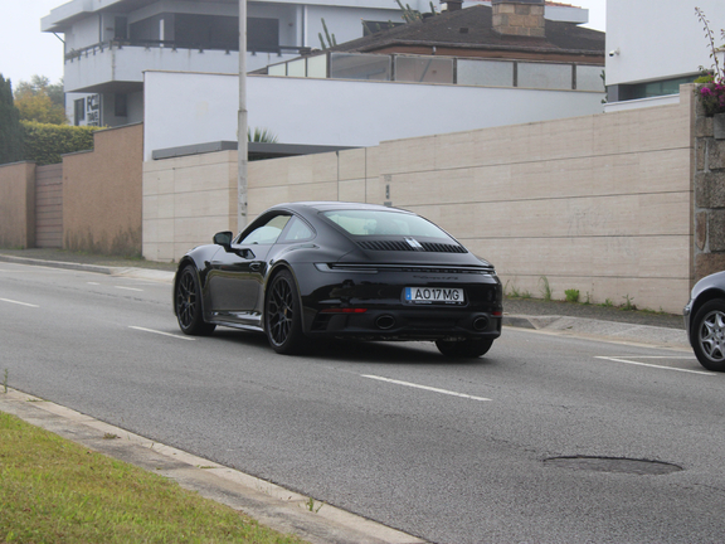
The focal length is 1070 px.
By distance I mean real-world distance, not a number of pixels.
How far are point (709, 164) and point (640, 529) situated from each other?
11.6 meters

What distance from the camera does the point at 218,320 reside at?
1154 cm

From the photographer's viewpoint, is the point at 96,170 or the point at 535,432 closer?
the point at 535,432

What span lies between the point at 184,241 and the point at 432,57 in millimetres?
11048

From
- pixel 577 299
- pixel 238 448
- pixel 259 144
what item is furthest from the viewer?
pixel 259 144

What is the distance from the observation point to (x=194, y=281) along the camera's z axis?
11898 millimetres

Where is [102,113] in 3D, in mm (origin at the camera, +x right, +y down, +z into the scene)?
(-14136, -8591, 58312)

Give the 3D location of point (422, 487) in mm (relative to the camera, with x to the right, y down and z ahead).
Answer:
(298, 1077, 5352)

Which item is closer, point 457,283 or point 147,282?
point 457,283

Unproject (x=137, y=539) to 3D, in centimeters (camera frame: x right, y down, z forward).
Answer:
(-81, 96, 386)

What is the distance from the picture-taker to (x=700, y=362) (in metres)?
10.3

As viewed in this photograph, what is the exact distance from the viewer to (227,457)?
601 cm

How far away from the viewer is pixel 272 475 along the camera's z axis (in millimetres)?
5609

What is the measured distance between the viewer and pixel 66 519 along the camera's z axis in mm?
4000

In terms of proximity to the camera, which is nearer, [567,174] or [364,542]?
[364,542]

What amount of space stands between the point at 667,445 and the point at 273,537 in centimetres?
316

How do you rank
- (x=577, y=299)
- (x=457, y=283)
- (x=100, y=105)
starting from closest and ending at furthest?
1. (x=457, y=283)
2. (x=577, y=299)
3. (x=100, y=105)

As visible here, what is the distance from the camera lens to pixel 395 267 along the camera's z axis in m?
9.61

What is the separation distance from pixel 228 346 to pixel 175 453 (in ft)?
16.8

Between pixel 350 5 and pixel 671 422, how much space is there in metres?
55.6

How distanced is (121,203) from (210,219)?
230 inches

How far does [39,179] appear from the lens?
129ft

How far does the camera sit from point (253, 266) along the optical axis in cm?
1077
